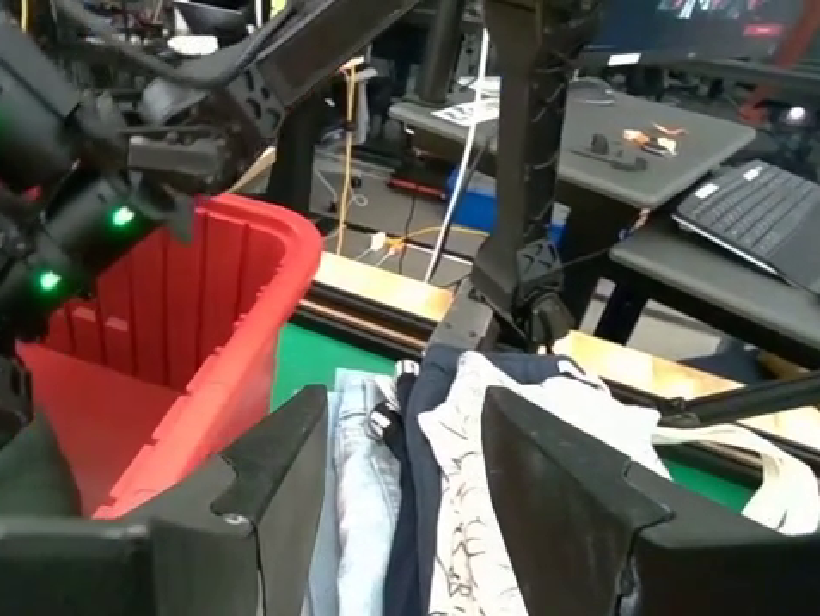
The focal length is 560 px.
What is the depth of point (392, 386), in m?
0.498
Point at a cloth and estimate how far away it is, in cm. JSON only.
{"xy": [367, 467], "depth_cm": 42.5}
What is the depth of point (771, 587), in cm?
4.1
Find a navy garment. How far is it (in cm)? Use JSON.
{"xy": [528, 369], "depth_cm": 47.1}
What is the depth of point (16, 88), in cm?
28.2
